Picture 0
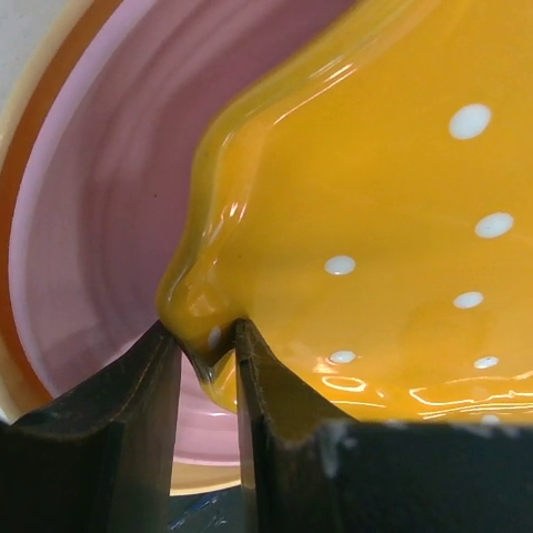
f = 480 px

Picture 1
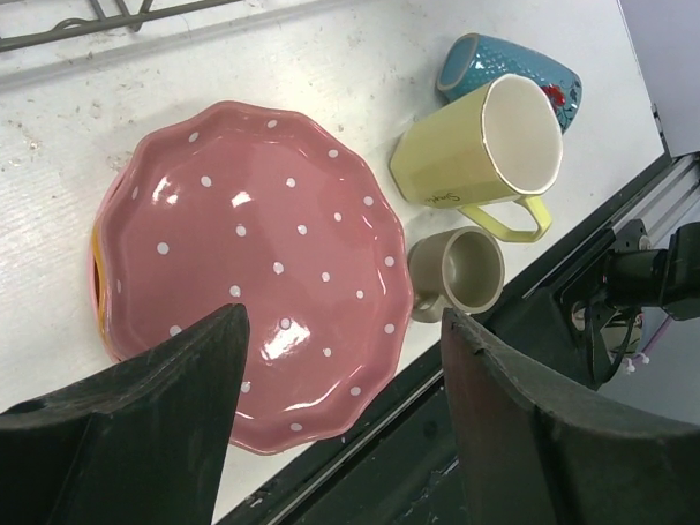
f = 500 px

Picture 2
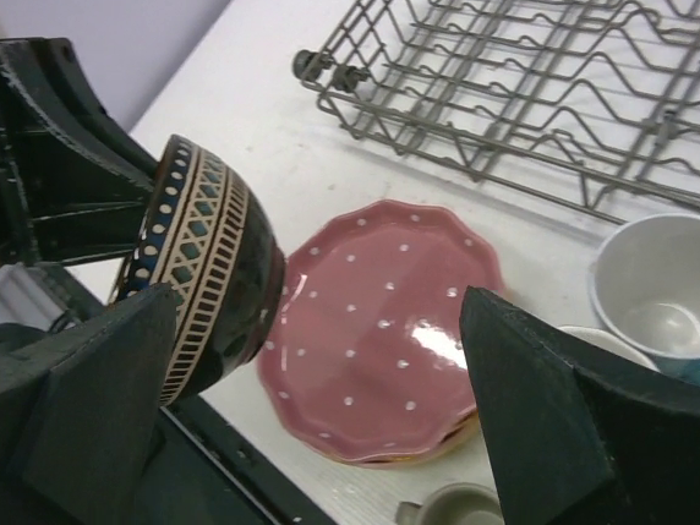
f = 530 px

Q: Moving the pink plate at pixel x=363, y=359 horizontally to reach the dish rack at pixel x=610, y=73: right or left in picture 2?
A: Right.
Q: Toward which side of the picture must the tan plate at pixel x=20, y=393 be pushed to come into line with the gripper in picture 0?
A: Right.
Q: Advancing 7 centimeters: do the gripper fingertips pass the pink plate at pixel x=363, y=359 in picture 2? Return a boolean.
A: False
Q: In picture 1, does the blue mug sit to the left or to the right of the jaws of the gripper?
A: Right.
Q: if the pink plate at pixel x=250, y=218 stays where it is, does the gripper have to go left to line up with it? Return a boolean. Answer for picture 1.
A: True
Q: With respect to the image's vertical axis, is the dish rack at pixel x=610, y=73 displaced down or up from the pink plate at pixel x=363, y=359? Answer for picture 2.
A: Up.
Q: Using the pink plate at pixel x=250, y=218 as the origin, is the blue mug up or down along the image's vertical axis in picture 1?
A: Up.
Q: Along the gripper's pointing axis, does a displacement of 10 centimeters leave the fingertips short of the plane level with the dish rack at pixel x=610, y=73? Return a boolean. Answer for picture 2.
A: True
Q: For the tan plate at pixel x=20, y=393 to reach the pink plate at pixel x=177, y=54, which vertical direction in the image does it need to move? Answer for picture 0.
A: Up.
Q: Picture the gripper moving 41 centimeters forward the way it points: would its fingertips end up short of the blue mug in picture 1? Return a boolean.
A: False
